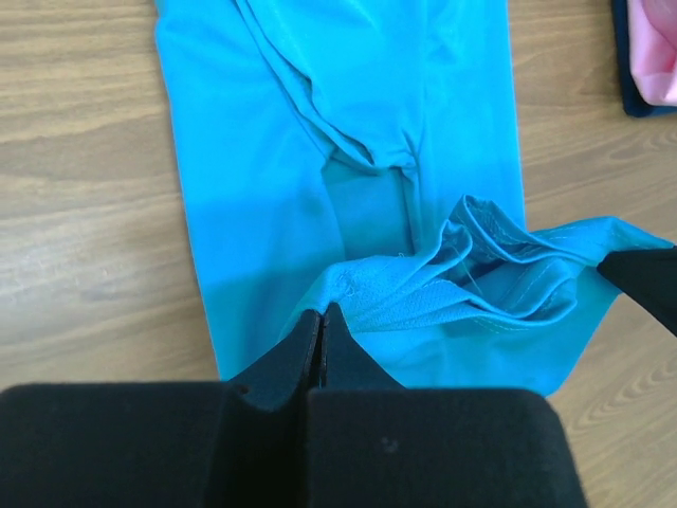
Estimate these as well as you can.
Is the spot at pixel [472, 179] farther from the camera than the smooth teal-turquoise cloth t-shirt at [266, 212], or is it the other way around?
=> spot at pixel [472, 179]
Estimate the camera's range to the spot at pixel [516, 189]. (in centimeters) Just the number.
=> 30.9
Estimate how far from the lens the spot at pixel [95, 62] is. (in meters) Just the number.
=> 0.206
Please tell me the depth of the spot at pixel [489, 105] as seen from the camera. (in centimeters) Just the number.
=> 29.8
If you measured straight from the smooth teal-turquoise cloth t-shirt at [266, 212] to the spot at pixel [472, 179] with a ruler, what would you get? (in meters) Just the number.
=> 0.150
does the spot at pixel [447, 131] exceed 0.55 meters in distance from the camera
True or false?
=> false
